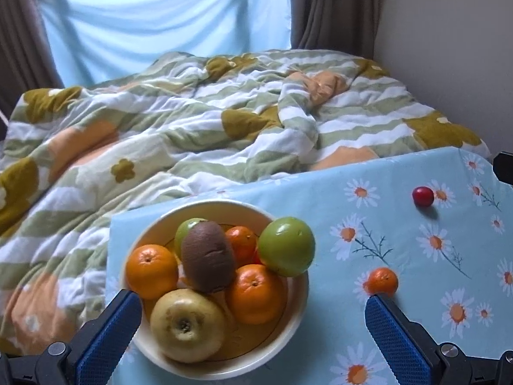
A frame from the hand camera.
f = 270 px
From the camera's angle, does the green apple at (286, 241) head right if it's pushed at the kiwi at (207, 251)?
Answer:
no
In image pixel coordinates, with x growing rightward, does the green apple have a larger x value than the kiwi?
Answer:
yes
